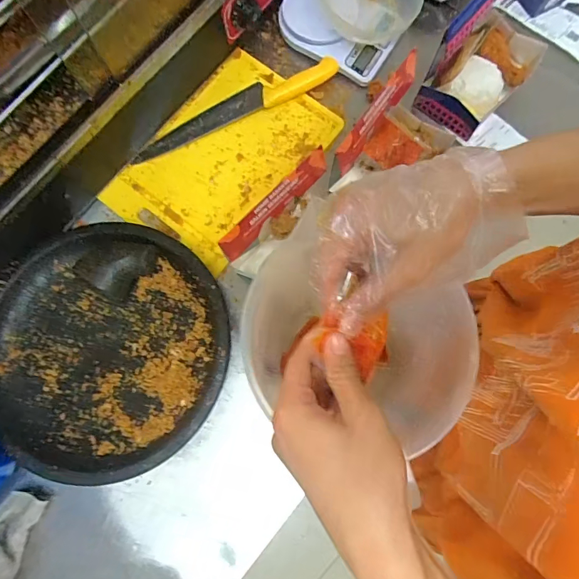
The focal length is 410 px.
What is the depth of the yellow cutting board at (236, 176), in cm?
65.3
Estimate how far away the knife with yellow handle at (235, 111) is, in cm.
65.7
